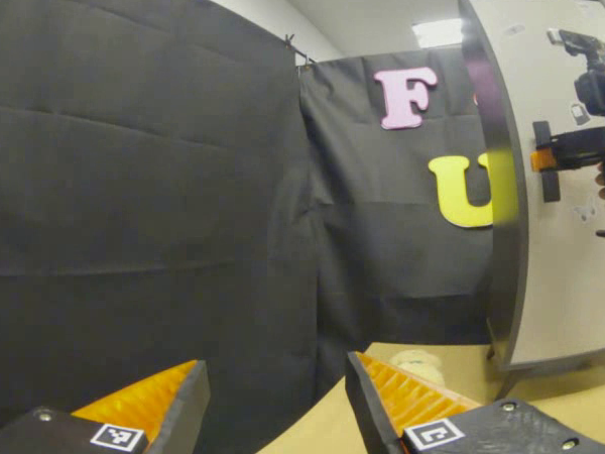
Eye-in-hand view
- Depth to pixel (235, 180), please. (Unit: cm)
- 105.1 cm from the camera.
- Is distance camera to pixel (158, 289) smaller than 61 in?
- Yes
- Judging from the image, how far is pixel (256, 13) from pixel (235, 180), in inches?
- Straight line: 68.7 in.
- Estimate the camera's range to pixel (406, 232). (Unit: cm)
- 129.7 cm, roughly.
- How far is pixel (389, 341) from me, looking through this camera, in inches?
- 51.2 in.
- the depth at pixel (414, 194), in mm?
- I'd estimate 1320 mm.
